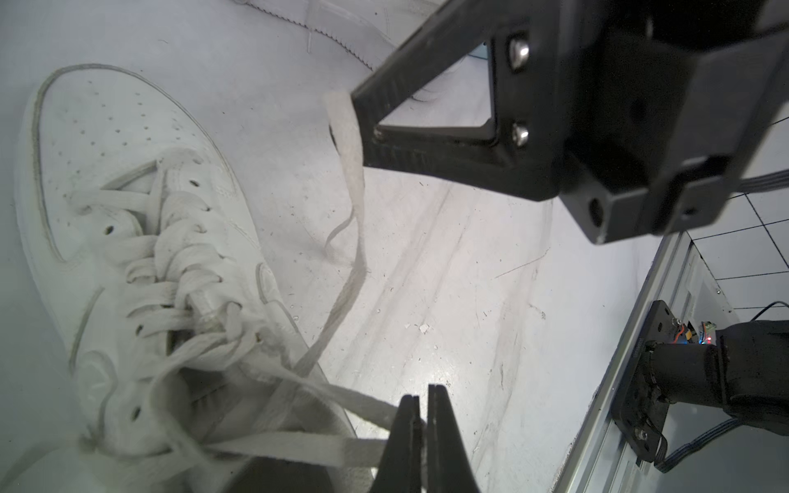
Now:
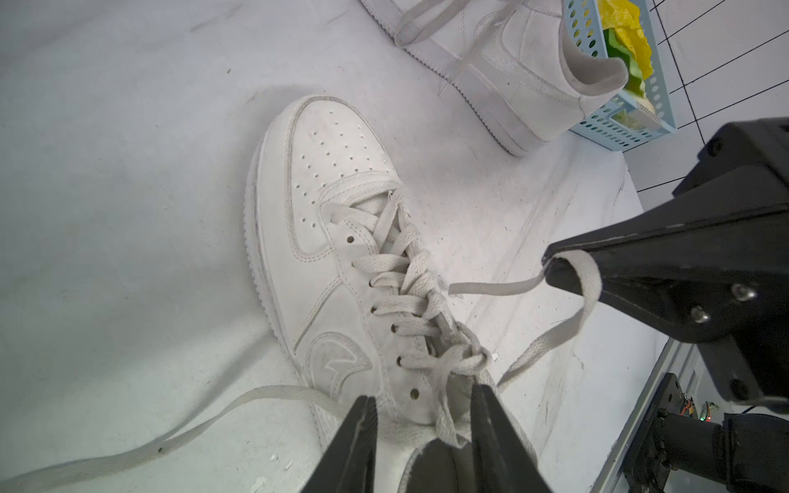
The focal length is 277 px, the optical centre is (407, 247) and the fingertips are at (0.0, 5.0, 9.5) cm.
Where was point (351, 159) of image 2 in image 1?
[118, 132]
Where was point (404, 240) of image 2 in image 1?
[165, 214]
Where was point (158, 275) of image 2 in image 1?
out of view
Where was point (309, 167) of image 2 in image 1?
[60, 155]
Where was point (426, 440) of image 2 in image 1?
[170, 473]
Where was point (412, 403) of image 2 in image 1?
[130, 428]
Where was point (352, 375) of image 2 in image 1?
[107, 401]
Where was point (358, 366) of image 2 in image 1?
[108, 389]
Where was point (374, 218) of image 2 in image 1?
[143, 196]
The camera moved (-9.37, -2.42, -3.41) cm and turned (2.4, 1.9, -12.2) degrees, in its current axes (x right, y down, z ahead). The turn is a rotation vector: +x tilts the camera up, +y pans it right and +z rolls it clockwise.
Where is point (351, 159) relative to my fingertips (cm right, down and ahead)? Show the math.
Same point in image 1: (118, 132)
Lens distortion: small
With the camera's turn undone = (118, 132) rotated by (-2.4, -1.9, 12.2) degrees = (135, 82)
Shift in x = 135 − 351 = -216 px
Pixels from centre = 135 − 407 = -272 px
Depth = (focal length × move right − pixels from centre × move ahead) ÷ shift = (277 × (-9.37) − (-272) × (-3.41)) ÷ (-216) = (-2595.49 − 927.52) ÷ (-216) = -3523.01 ÷ (-216) = 16.3 cm
Right of the camera ≈ -3.3 cm
Down from the camera ≈ -4.9 cm
Offset = (right, down, depth) − fingertips = (-3.3, -4.9, 16.3) − (0.0, 5.0, 9.5) = (-3.3, -9.9, 6.8) cm
Would closing now pinch that exact spot? no
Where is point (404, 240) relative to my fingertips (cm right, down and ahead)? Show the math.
Same point in image 1: (165, 214)
Lens distortion: small
With the camera's turn undone = (165, 214) rotated by (-2.4, -1.9, 12.2) degrees = (162, 172)
Shift in x = 162 − 404 = -242 px
Pixels from centre = 162 − 407 = -245 px
Depth = (focal length × move right − pixels from centre × move ahead) ÷ shift = (277 × (-9.37) − (-245) × (-3.41)) ÷ (-242) = (-2595.49 − 835.45) ÷ (-242) = -3430.94 ÷ (-242) = 14.2 cm
Right of the camera = (x − centre x) × depth ÷ focal length = (404 − 407) × 14.2 ÷ 277 = -0.2 cm
Down from the camera = (y − centre y) × depth ÷ focal length = (240 − 247) × 14.2 ÷ 277 = -0.4 cm
Offset = (right, down, depth) − fingertips = (-0.2, -0.4, 14.2) − (0.0, 5.0, 9.5) = (-0.2, -5.4, 4.7) cm
Would closing now pinch that exact spot? no
